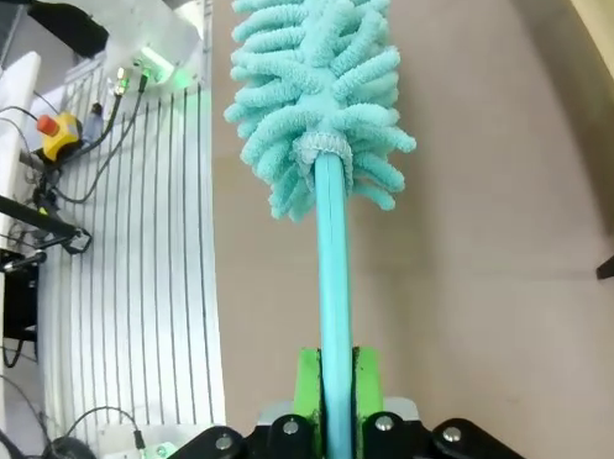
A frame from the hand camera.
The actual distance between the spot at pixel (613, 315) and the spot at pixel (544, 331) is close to 0.073 m.
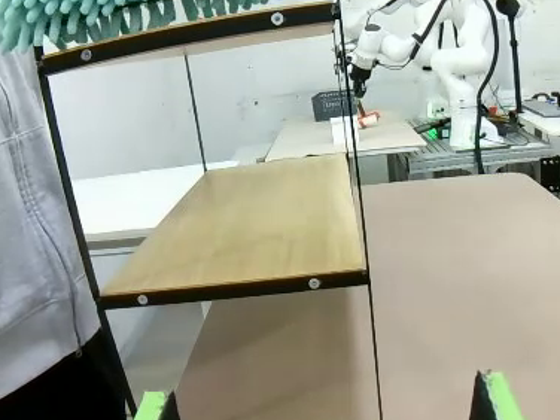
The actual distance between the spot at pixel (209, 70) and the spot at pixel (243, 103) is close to 0.328 m.
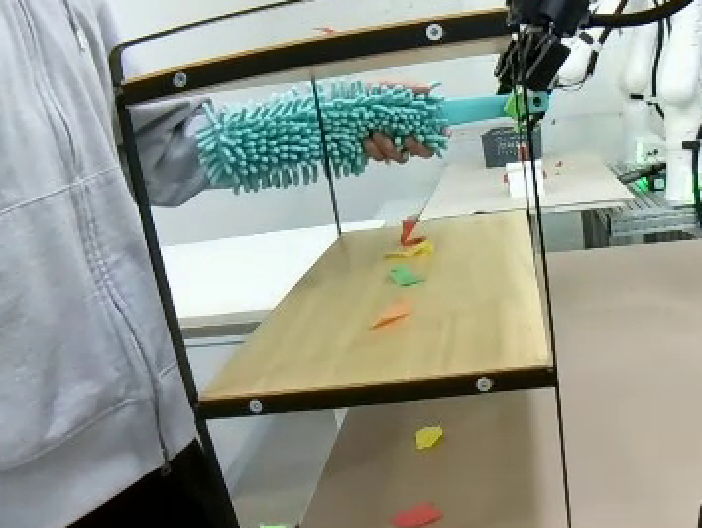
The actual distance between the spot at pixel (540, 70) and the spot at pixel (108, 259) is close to 0.516 m.
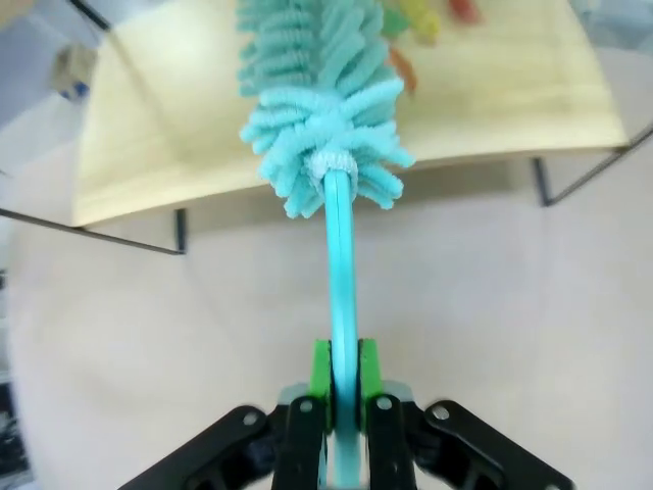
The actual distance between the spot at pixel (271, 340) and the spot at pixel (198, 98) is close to 0.243 m.
